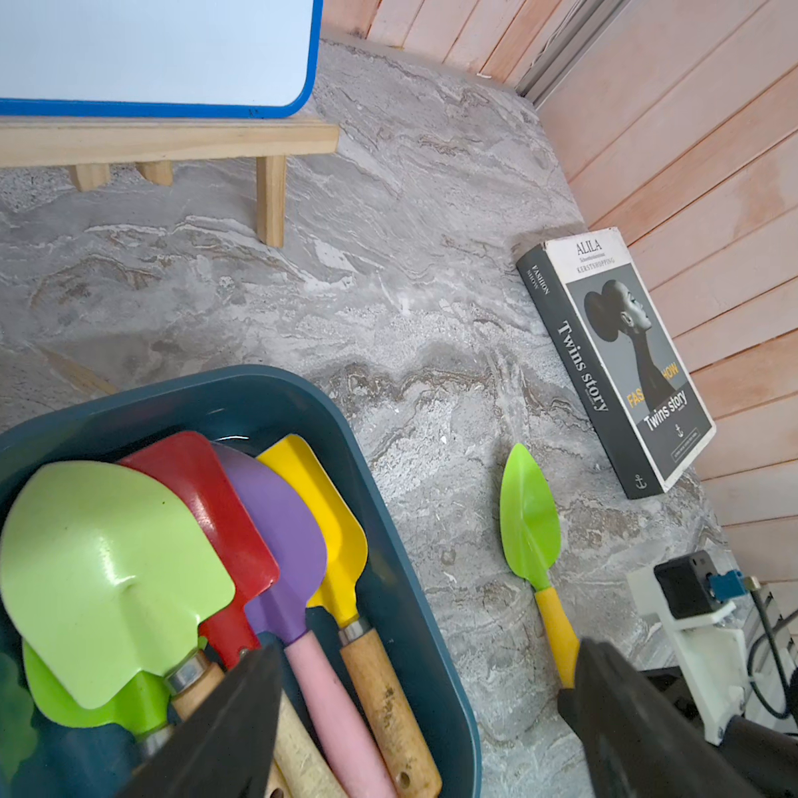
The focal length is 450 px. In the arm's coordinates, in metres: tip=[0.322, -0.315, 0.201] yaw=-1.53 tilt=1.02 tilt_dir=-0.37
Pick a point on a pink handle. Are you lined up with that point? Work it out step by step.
Pink handle: pixel (349, 746)
Spot straight below the gripper: (234, 641)
Gap right in the image ≈ 0.056 m
Gap up in the image ≈ -0.045 m
Image right, in the arm's axes = (cos(yaw), sin(yaw)) = (cos(-1.53), sin(-1.53)) = (0.041, -0.999)
Image up, in the arm's axes = (-sin(yaw), cos(yaw)) = (0.999, 0.041)
Move = gap right × image right + gap up × image up = 0.056 × (0.041, -0.999) + (-0.045) × (0.999, 0.041) = (-0.043, -0.058) m
Goal = tip + move = (0.322, -0.315) + (-0.043, -0.058) = (0.279, -0.373) m
Distance to move = √((-0.043)² + (-0.058)²) = 0.072 m
Lined up (within 0.02 m)? 0.072 ≥ 0.02, so no
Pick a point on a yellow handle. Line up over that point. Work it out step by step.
Yellow handle: pixel (562, 638)
Spot straight below the gripper: (234, 641)
Gap right in the image ≈ 0.232 m
Gap up in the image ≈ -0.002 m
Image right, in the arm's axes = (cos(yaw), sin(yaw)) = (cos(-1.53), sin(-1.53)) = (0.041, -0.999)
Image up, in the arm's axes = (-sin(yaw), cos(yaw)) = (0.999, 0.041)
Move = gap right × image right + gap up × image up = 0.232 × (0.041, -0.999) + (-0.002) × (0.999, 0.041) = (0.008, -0.232) m
Goal = tip + move = (0.322, -0.315) + (0.008, -0.232) = (0.330, -0.547) m
Distance to move = √(0.008² + (-0.232)²) = 0.232 m
Lined up to begin with (within 0.02 m)? 0.232 ≥ 0.02, so no
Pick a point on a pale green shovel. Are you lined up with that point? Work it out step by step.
Pale green shovel: pixel (527, 505)
Spot straight below the gripper: (234, 641)
Gap right in the image ≈ 0.215 m
Gap up in the image ≈ 0.092 m
Image right, in the arm's axes = (cos(yaw), sin(yaw)) = (cos(-1.53), sin(-1.53)) = (0.041, -0.999)
Image up, in the arm's axes = (-sin(yaw), cos(yaw)) = (0.999, 0.041)
Move = gap right × image right + gap up × image up = 0.215 × (0.041, -0.999) + 0.092 × (0.999, 0.041) = (0.101, -0.211) m
Goal = tip + move = (0.322, -0.315) + (0.101, -0.211) = (0.423, -0.526) m
Distance to move = √(0.101² + (-0.211)²) = 0.234 m
Lined up (within 0.02 m)? 0.234 ≥ 0.02, so no
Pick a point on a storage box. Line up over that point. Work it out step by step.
Storage box: pixel (650, 419)
Spot straight below the gripper: (234, 641)
Gap right in the image ≈ 0.374 m
Gap up in the image ≈ 0.190 m
Image right, in the arm's axes = (cos(yaw), sin(yaw)) = (cos(-1.53), sin(-1.53)) = (0.041, -0.999)
Image up, in the arm's axes = (-sin(yaw), cos(yaw)) = (0.999, 0.041)
Move = gap right × image right + gap up × image up = 0.374 × (0.041, -0.999) + 0.190 × (0.999, 0.041) = (0.205, -0.366) m
Goal = tip + move = (0.322, -0.315) + (0.205, -0.366) = (0.527, -0.681) m
Distance to move = √(0.205² + (-0.366)²) = 0.420 m
Lined up to begin with (within 0.02 m)? 0.420 ≥ 0.02, so no
